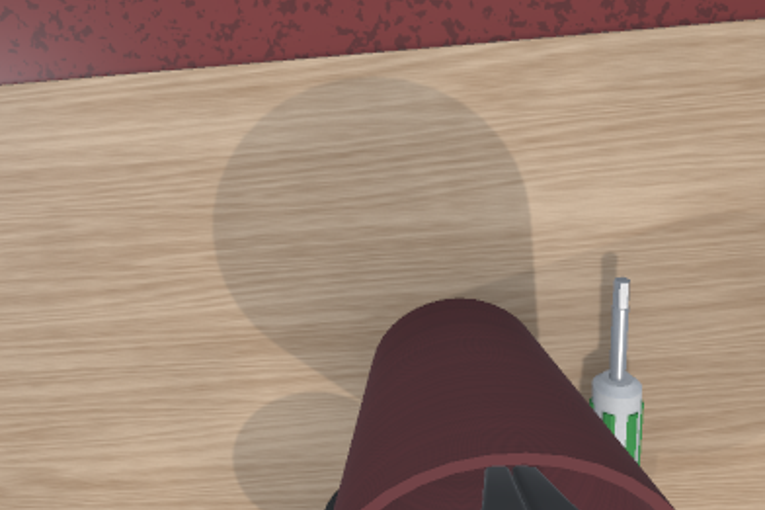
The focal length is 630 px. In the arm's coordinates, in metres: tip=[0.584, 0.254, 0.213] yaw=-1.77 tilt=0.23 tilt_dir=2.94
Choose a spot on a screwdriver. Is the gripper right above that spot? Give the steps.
Screwdriver: pixel (619, 385)
Going straight down, the gripper lands at: (437, 221)
Gap right in the picture ≈ 0.066 m
Gap up in the picture ≈ -0.057 m
Picture right, in the arm's axes = (cos(yaw), sin(yaw)) = (cos(-1.77), sin(-1.77)) = (-0.198, -0.980)
Picture up, in the arm's axes = (-sin(yaw), cos(yaw)) = (0.980, -0.198)
Move = gap right × picture right + gap up × picture up = 0.066 × (-0.198, -0.980) + (-0.057) × (0.980, -0.198) = (-0.069, -0.053) m
Target = tip + move = (0.584, 0.254) + (-0.069, -0.053) = (0.515, 0.201) m
Distance to move = √((-0.069)² + (-0.053)²) = 0.087 m
Lined up (within 0.02 m)? 0.087 ≥ 0.02, so no
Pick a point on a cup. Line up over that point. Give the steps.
Cup: pixel (469, 417)
Going straight down, the gripper lands at: (437, 221)
Gap right in the picture ≈ 0.000 m
Gap up in the picture ≈ -0.019 m
Picture right, in the arm's axes = (cos(yaw), sin(yaw)) = (cos(-1.77), sin(-1.77)) = (-0.198, -0.980)
Picture up, in the arm's axes = (-sin(yaw), cos(yaw)) = (0.980, -0.198)
Move = gap right × picture right + gap up × picture up = 0.000 × (-0.198, -0.980) + (-0.019) × (0.980, -0.198) = (-0.019, 0.004) m
Target = tip + move = (0.584, 0.254) + (-0.019, 0.004) = (0.565, 0.258) m
Distance to move = √((-0.019)² + 0.004²) = 0.019 m
Lined up before moving (within 0.02 m)? 0.019 < 0.02, so yes
